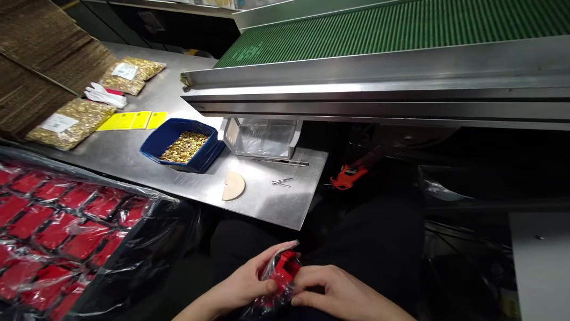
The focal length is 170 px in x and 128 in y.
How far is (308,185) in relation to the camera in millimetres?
454

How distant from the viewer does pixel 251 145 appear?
19.12 inches

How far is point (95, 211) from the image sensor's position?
391 mm

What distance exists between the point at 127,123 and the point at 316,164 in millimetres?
641

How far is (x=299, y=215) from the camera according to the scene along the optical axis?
1.376 feet

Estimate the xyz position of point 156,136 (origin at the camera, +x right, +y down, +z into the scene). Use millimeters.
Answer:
(-336, -82, 436)

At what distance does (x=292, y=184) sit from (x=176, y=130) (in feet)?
1.260

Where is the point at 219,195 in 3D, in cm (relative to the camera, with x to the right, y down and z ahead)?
(-17.4, 12.5, 44.2)

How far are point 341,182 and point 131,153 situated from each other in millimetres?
641

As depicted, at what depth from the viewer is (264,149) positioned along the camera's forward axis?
48.2 centimetres

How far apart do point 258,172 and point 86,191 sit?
437mm

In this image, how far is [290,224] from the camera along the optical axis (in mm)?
411

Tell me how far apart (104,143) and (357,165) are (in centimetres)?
80.5

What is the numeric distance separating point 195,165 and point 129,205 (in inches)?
8.12

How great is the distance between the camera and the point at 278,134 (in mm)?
513

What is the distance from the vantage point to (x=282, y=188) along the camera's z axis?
448 mm

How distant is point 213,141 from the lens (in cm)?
44.3

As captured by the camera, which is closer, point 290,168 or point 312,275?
point 312,275

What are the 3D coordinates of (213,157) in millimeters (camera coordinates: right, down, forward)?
(-202, -10, 469)

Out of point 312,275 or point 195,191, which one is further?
point 195,191
